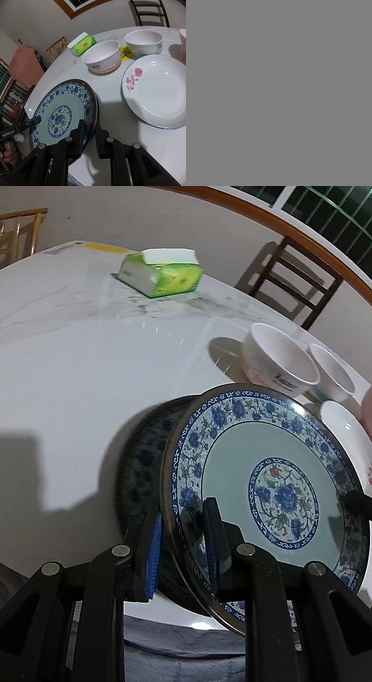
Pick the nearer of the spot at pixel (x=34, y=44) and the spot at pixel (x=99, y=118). The spot at pixel (x=99, y=118)
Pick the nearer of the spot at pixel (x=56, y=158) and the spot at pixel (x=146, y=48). The spot at pixel (x=56, y=158)
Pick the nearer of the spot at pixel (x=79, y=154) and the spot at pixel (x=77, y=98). The spot at pixel (x=79, y=154)
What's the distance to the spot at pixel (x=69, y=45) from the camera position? ~41.1 cm
